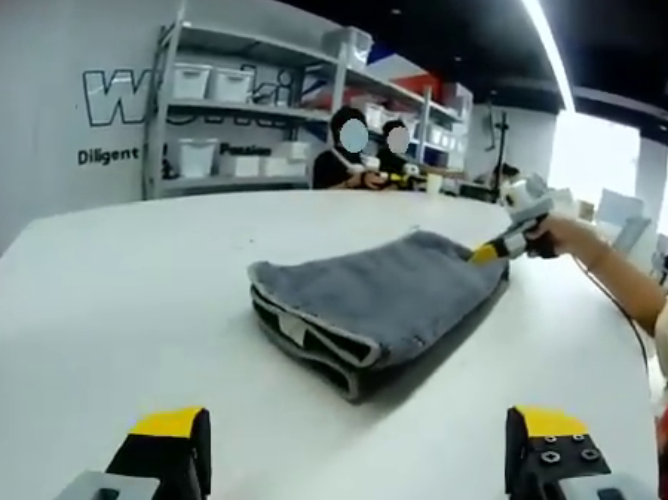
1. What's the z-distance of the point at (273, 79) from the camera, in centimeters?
270.7 cm.
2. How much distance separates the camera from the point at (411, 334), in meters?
0.218 m.
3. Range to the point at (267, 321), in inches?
9.9 in.
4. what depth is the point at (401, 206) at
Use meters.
1.107 m.
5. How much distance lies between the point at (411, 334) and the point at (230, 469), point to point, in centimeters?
15.3 cm.
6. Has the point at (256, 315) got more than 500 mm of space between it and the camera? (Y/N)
N.
